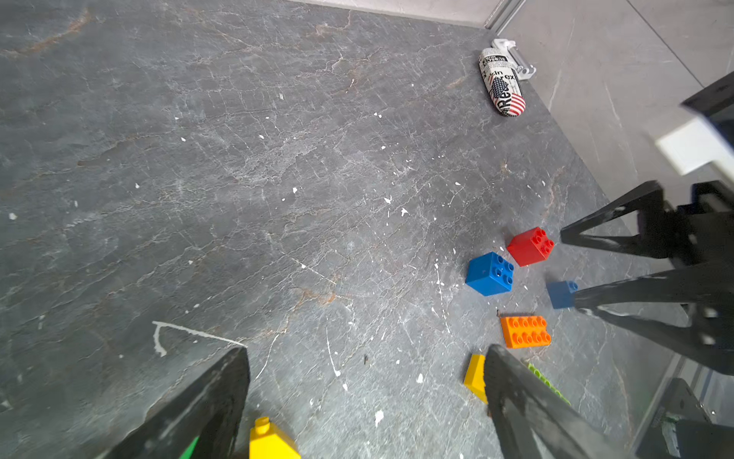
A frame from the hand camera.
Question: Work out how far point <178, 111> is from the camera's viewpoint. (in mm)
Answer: I'd say 256 mm.

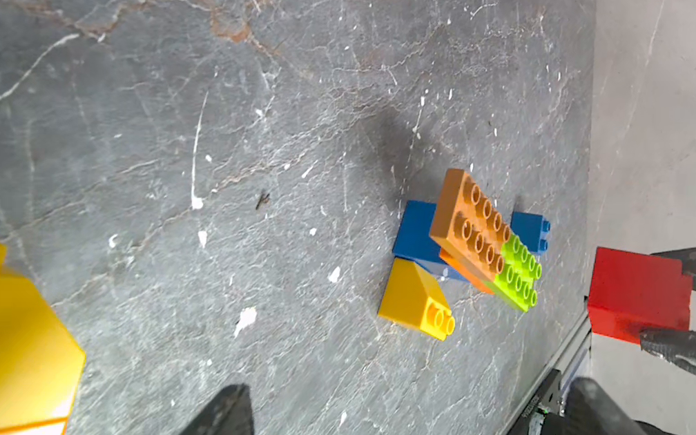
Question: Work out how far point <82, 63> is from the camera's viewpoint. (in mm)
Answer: I'd say 136 mm.

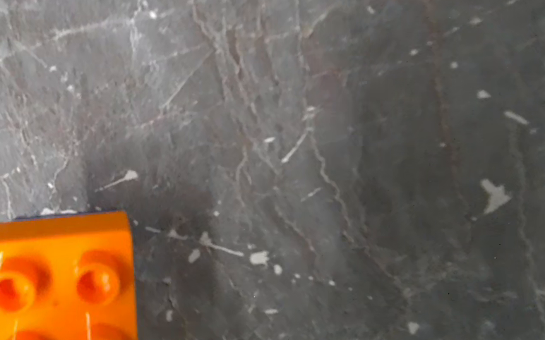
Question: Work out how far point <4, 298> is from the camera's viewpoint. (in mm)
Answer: I'd say 79 mm.

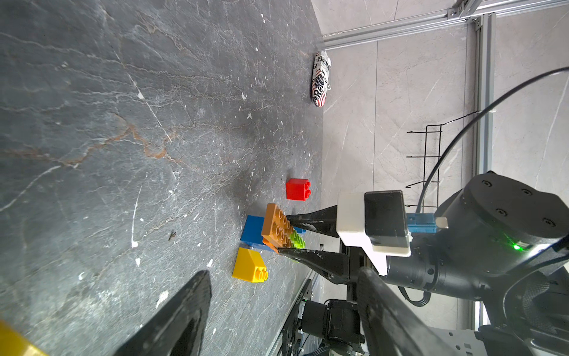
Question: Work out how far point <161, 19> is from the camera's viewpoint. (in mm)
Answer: I'd say 145 mm.

